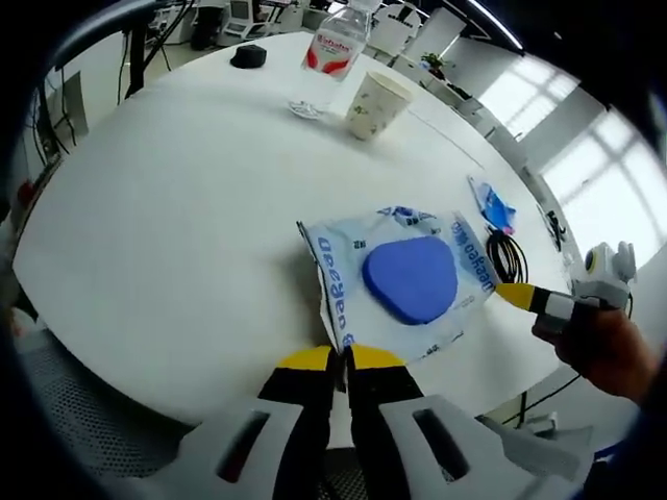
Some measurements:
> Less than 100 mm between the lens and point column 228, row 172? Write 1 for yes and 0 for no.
0
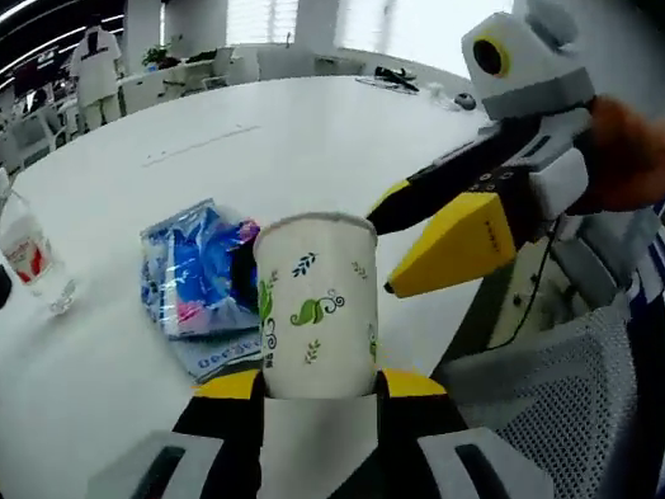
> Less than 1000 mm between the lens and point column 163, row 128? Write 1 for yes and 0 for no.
1
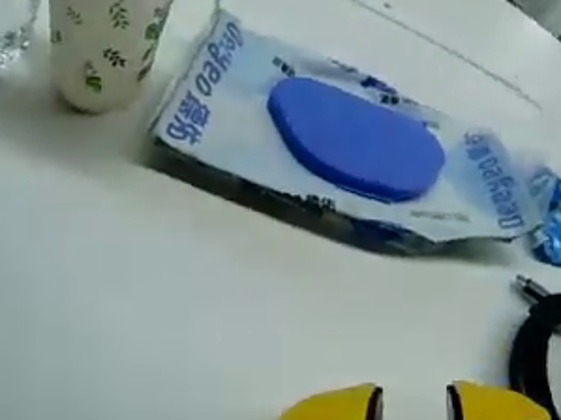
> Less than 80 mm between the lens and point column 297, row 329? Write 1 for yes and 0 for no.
0
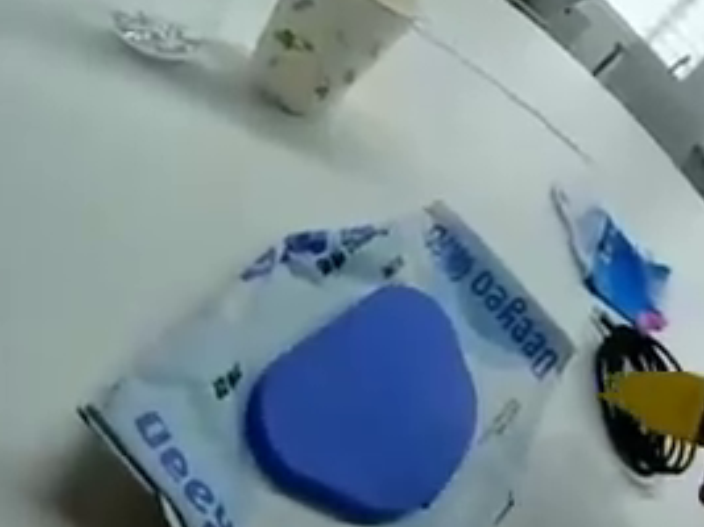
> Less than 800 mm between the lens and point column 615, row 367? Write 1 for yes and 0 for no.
1
